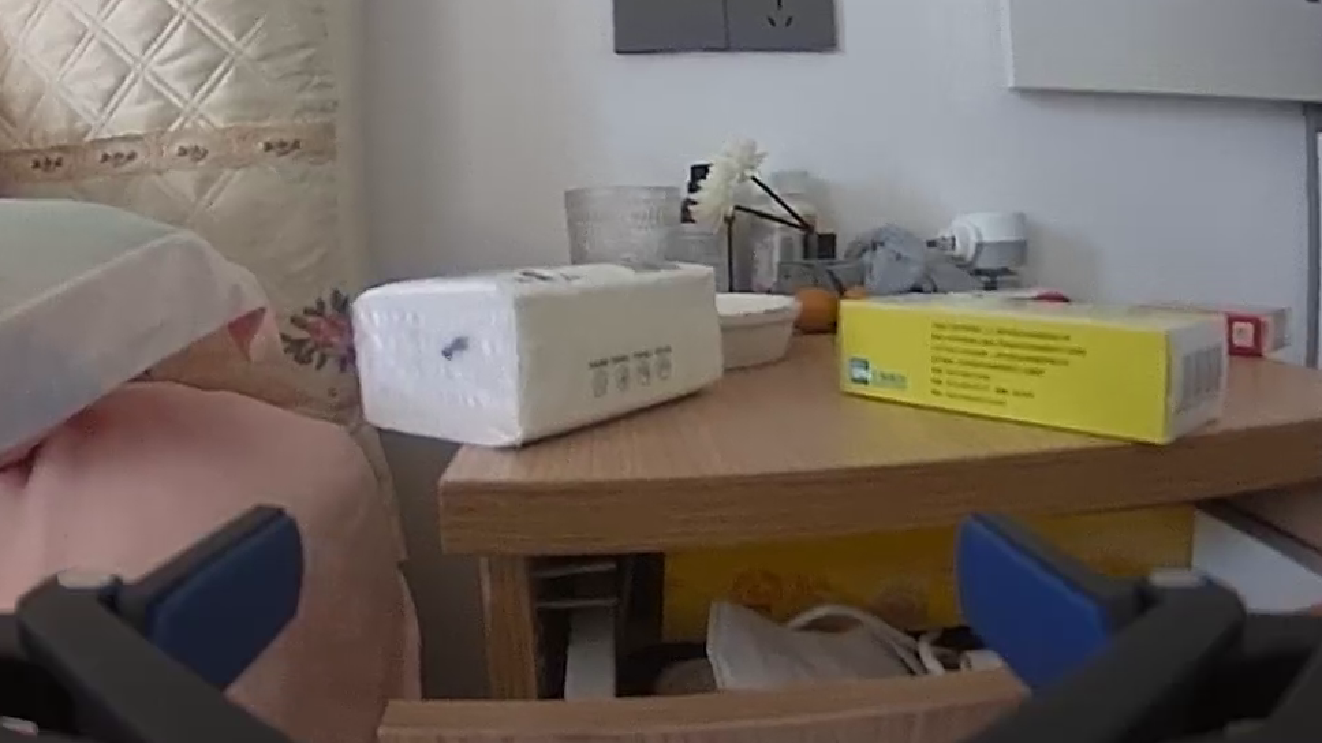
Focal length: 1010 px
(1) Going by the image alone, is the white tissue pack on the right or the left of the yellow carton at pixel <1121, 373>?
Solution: Left
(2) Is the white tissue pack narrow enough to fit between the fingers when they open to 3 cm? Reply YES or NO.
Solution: NO
